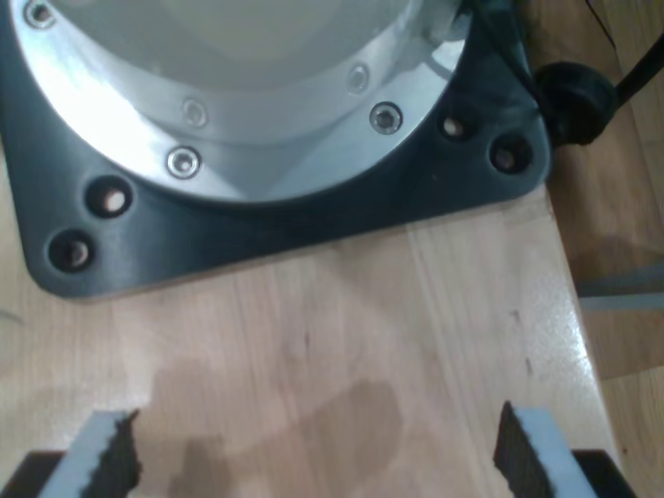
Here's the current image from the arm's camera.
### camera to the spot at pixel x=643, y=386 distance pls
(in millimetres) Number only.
1003

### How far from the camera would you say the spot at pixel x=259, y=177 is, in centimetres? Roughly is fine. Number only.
17

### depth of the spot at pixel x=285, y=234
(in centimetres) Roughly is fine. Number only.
18

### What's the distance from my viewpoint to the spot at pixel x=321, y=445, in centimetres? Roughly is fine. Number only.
18

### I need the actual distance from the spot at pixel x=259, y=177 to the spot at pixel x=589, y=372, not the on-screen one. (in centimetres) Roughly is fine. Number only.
11

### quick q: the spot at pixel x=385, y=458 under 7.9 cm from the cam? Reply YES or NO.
NO

